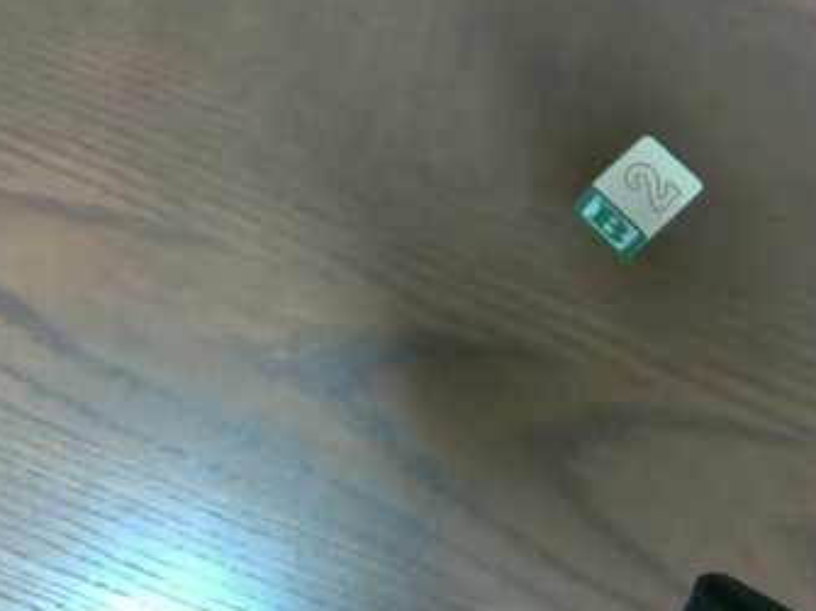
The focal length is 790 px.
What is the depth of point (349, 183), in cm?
33.4
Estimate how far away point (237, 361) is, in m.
0.32
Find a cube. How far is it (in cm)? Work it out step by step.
Pixel: (644, 191)
Opposite edges: (600, 233), (674, 159)
Size in pixels = sqrt((674 - 600)**2 + (233 - 159)**2) = 105 px
True size ~ 3.8 cm
Distance = focal length * true size / size in pixels = 790 * 3.8 / 105 = 28.6 cm
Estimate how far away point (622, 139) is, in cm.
33.1
